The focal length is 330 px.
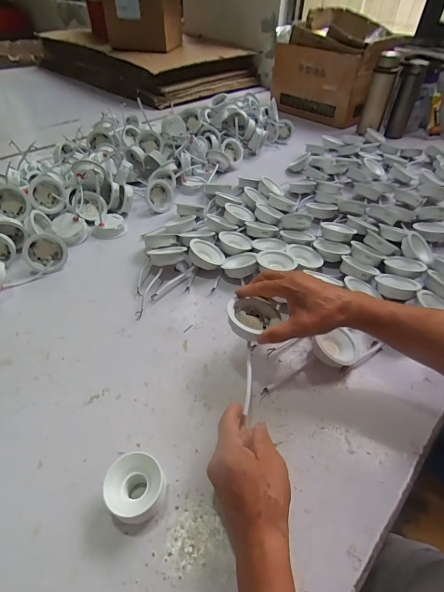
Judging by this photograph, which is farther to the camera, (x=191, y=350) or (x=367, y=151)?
(x=367, y=151)

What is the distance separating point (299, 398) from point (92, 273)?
1.393ft

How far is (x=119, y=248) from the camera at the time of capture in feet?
2.18

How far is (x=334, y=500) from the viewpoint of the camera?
0.36m

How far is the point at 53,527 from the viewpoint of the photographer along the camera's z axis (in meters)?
0.33

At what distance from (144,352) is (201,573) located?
0.27 m

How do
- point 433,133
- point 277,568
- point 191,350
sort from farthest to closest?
point 433,133, point 191,350, point 277,568

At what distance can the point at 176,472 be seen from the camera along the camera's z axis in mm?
372

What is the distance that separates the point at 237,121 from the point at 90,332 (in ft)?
2.64

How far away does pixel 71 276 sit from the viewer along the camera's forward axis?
605 millimetres

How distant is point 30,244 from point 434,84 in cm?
134.9

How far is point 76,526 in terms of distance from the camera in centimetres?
33.3

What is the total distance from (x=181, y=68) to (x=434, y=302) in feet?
4.70

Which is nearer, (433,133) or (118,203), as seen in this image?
(118,203)

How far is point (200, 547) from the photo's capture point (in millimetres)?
323

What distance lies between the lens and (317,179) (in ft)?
2.82

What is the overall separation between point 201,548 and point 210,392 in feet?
0.55

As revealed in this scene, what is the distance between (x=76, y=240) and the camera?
26.15 inches

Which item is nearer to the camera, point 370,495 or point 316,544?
point 316,544

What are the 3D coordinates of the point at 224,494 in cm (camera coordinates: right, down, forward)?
(0.2, 17.8, 29.3)

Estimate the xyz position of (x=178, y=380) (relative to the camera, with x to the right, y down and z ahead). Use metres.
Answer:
(-0.061, 0.117, 0.456)

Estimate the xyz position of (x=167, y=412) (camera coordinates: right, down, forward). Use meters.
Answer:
(-0.071, 0.151, 0.423)

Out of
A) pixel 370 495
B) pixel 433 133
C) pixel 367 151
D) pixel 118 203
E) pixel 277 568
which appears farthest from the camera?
pixel 433 133
